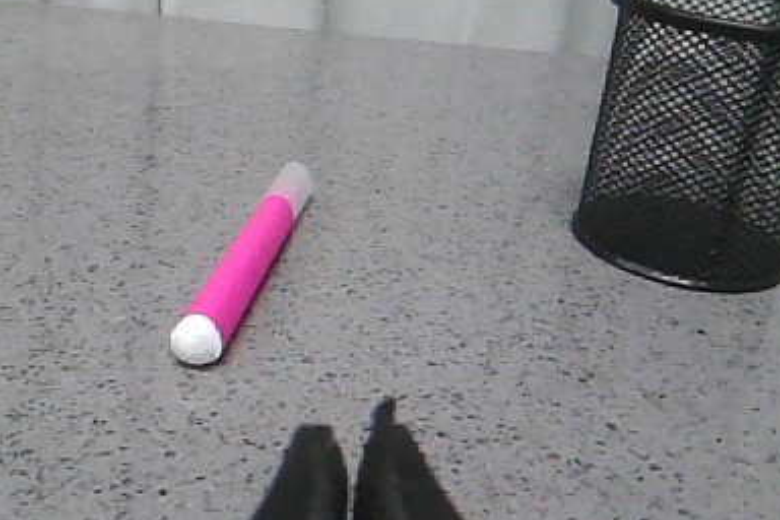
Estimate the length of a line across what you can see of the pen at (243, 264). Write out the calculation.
Physical span: about 1.6 cm
Edges: (224, 252), (264, 279)
Apparent span = sqrt((264 - 224)^2 + (279 - 252)^2) = 48 px
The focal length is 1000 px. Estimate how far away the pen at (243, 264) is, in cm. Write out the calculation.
Depth = focal length * physical span / apparent span = 1000 * 1.6 / 48 = 33.3 cm
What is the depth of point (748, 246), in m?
0.36
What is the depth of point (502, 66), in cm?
61.9
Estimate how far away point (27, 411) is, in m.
0.26
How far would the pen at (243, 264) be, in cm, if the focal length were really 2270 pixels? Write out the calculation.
Depth = focal length * physical span / apparent span = 2270 * 1.6 / 48 = 75.7 cm
